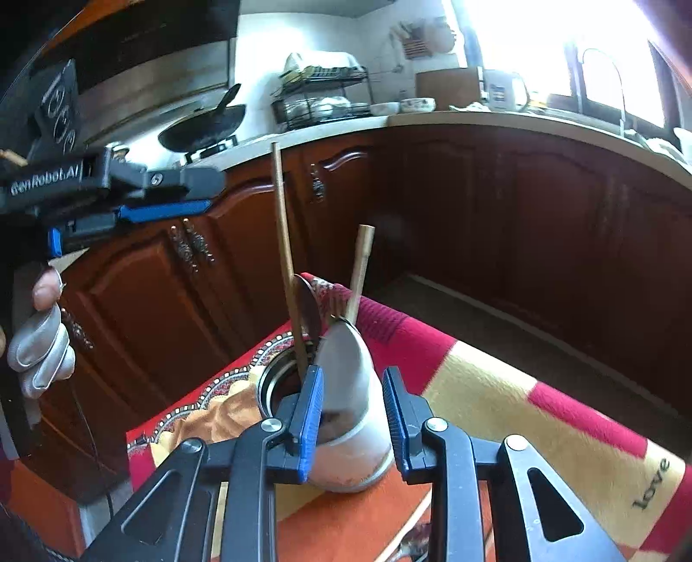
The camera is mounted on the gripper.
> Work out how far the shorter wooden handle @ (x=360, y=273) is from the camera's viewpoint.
The shorter wooden handle @ (x=360, y=273) is at a depth of 18.2 cm.
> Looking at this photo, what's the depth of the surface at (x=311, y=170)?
By my estimate, the surface at (x=311, y=170) is 74.0 cm from the camera.
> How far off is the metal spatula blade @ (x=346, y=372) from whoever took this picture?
The metal spatula blade @ (x=346, y=372) sits 15.8 cm from the camera.
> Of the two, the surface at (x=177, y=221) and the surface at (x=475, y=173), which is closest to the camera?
Between the surface at (x=177, y=221) and the surface at (x=475, y=173), the lens is nearest to the surface at (x=177, y=221).
